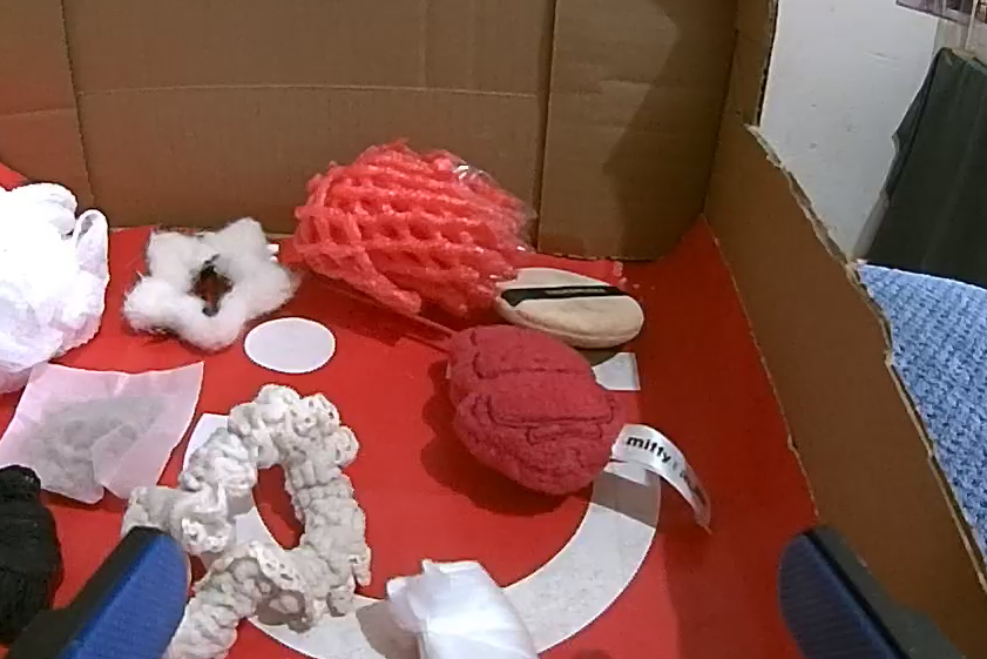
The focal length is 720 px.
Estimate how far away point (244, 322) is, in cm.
24.2
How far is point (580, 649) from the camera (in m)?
0.154
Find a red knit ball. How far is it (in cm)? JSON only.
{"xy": [532, 409], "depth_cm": 17.9}
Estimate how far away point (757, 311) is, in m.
0.212
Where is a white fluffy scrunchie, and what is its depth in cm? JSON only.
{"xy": [207, 283], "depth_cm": 26.0}
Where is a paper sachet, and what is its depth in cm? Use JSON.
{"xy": [102, 426], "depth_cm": 18.4}
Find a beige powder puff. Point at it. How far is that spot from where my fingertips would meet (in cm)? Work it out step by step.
Where the fingertips would meet: pixel (485, 525), depth ~ 12.9 cm
Beige powder puff: pixel (570, 311), depth ~ 23.4 cm
Forward = object depth - fingertip depth = 23.4 - 12.9 = 10.5 cm
Right of the fingertips ~ 2.9 cm
Down from the fingertips ~ -4.1 cm
Total distance = sqrt(forward**2 + right**2 + down**2) = sqrt(10.5**2 + 2.9**2 + (-4.1)**2) = 11.6 cm
